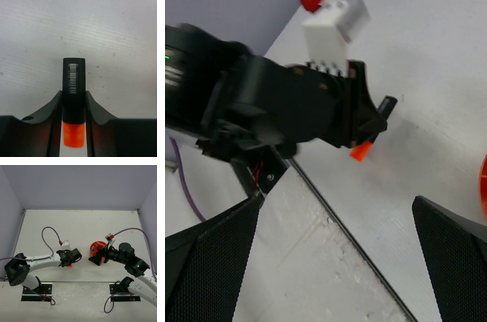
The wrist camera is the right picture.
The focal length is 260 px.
* **point (391, 288) distance from viewpoint (millimetres):** 341
* **camera depth of point (173, 150) (millimetres):** 775
* **farther item, point (187, 271) vs point (212, 171):** point (212, 171)
* **point (475, 96) depth estimate (millimetres):** 352
* **larger camera distance point (302, 126) or point (466, 204):** point (466, 204)
* **point-to-point distance point (187, 271)–point (475, 96) (millimetres):** 387
